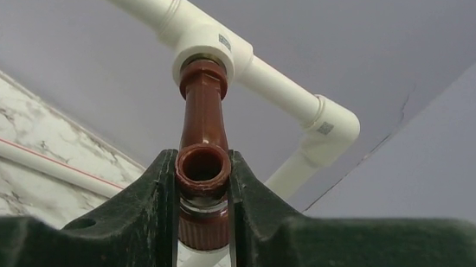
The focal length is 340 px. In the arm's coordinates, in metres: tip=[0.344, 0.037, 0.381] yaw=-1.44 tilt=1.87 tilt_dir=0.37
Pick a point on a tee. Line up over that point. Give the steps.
Tee: at (207, 49)
Where the gripper would land: (203, 160)
Error right in the image ≈ -0.017 m
Error up in the image ≈ 0.071 m
Image right, in the arm's axes = (cos(yaw), sin(yaw)) = (cos(-1.44), sin(-1.44)) = (0.130, -0.991)
Image up, in the arm's axes = (-sin(yaw), cos(yaw)) = (0.991, 0.130)
Move = error right × image right + error up × image up = -0.017 × (0.130, -0.991) + 0.071 × (0.991, 0.130) = (0.068, 0.026) m
Goal = tip + move = (0.344, 0.037) + (0.068, 0.026) = (0.412, 0.063) m
Length of the move = √(0.068² + 0.026²) = 0.073 m
Lined up before the move (within 0.02 m)? 0.073 ≥ 0.02, so no
